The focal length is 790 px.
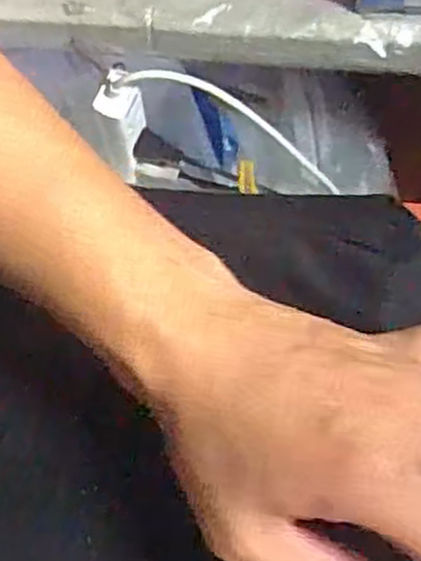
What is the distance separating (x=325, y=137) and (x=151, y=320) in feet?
1.710

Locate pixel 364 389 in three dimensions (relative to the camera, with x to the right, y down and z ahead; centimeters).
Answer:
(5.0, 3.5, 26.6)

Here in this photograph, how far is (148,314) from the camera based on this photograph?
27.3cm

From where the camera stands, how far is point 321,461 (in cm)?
25.7

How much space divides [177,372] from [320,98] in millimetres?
501

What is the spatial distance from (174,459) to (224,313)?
0.178 feet

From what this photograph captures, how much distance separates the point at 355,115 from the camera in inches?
28.71

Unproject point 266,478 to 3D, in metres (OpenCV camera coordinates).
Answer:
(0.018, 0.064, 0.264)

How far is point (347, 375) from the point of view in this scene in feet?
0.884

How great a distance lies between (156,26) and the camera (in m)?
0.550

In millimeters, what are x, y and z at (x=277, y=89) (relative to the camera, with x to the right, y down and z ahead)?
(61, -175, 716)

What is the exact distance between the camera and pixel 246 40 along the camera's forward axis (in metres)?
0.554

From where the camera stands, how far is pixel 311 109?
0.731m

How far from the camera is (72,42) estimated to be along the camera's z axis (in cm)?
57.4

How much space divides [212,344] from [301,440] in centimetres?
4.3

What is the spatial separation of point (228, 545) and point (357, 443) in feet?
0.199

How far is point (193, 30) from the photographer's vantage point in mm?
552
